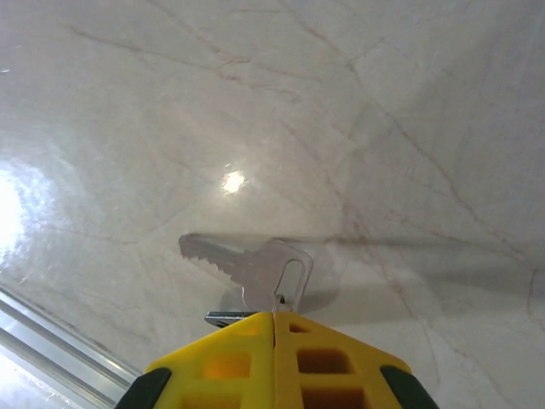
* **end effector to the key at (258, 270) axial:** 3 cm
